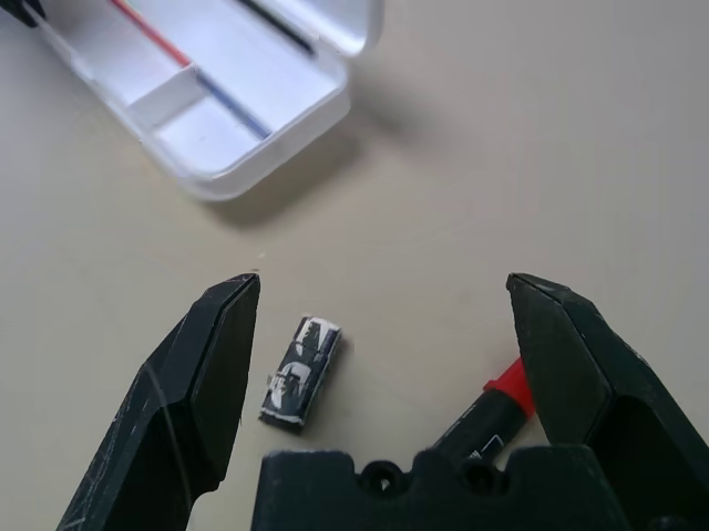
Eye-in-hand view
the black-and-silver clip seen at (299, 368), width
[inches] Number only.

0.7

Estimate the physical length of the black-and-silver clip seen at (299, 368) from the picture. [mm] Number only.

41

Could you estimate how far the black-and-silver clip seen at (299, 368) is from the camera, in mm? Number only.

159

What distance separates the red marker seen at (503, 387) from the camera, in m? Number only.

0.160

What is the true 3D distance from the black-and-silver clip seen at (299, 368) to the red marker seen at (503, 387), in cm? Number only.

7.5

